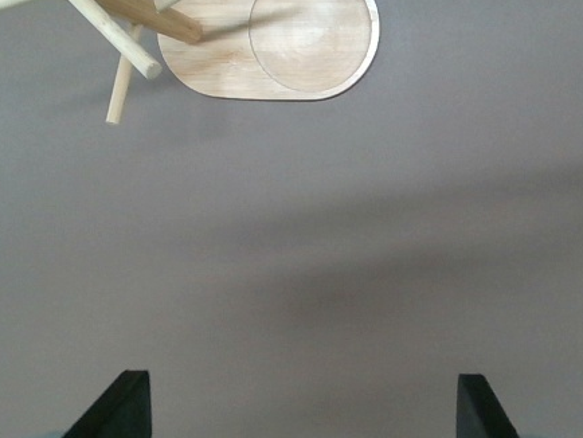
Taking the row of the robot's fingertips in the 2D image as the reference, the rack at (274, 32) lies above it.
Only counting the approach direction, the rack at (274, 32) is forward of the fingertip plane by 35.9cm.
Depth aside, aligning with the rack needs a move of 5.3cm to the left and 18.0cm up.
